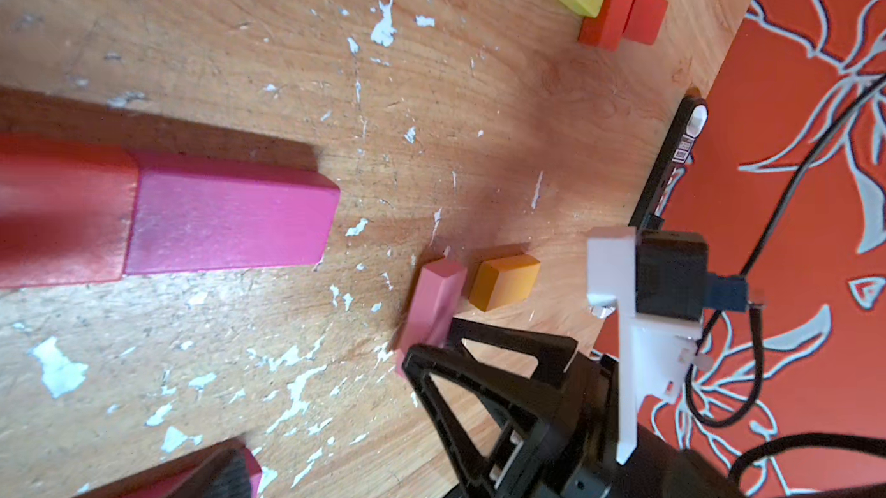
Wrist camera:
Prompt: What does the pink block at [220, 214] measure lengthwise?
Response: 57 mm

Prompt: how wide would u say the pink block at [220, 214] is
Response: 30 mm

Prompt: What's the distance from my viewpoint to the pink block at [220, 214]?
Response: 122 mm

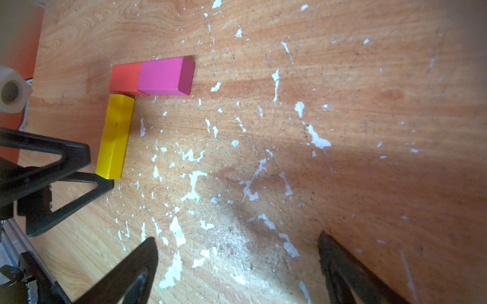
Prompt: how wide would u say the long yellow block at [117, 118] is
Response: 29 mm

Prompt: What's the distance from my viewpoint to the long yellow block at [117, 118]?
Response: 195 mm

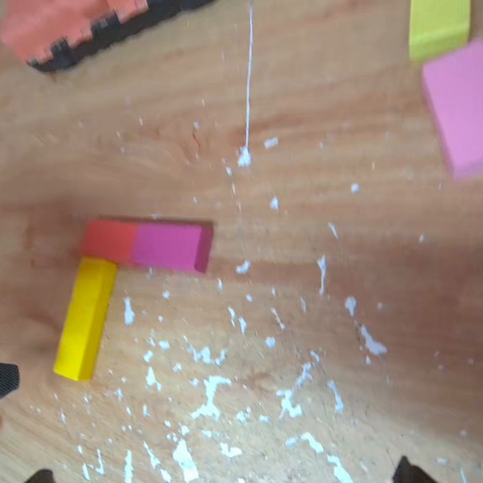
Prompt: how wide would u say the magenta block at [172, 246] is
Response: 32 mm

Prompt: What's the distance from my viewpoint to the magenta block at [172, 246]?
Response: 253 mm

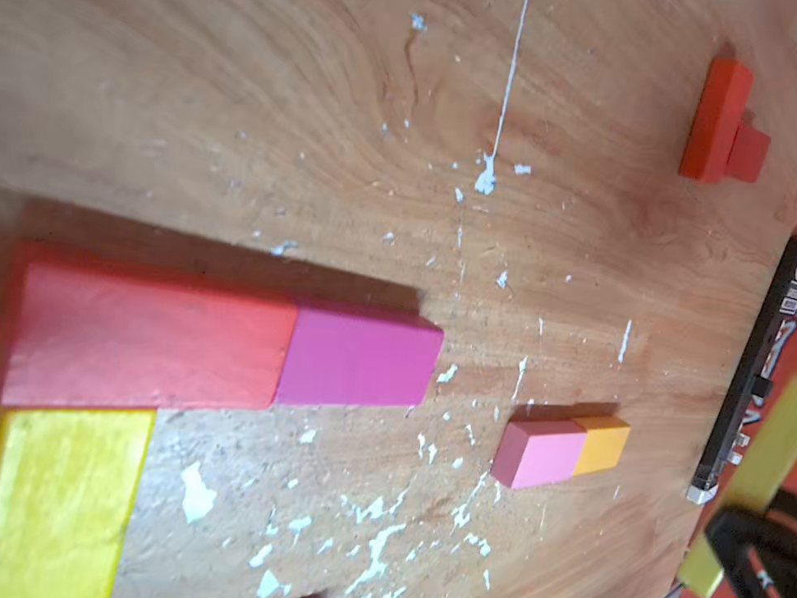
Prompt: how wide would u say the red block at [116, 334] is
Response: 31 mm

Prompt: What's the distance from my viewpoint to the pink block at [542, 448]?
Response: 283 mm

